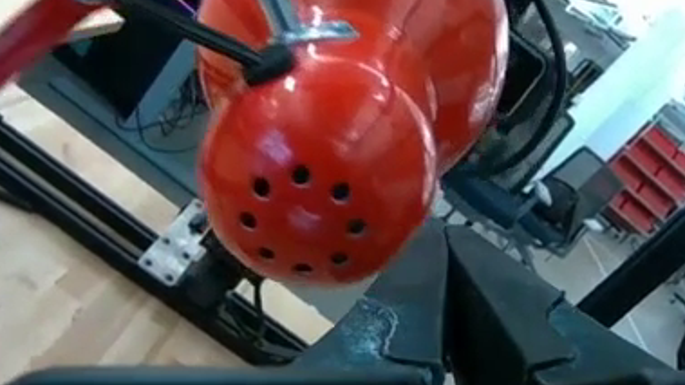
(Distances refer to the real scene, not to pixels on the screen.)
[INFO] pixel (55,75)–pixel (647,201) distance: 4.24 m.
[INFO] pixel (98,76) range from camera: 2.47 m.
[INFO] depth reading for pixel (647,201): 4.55 m.
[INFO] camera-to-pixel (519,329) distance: 0.07 m.
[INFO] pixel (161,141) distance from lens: 2.56 m.
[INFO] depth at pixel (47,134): 0.81 m.
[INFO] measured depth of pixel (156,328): 0.70 m.
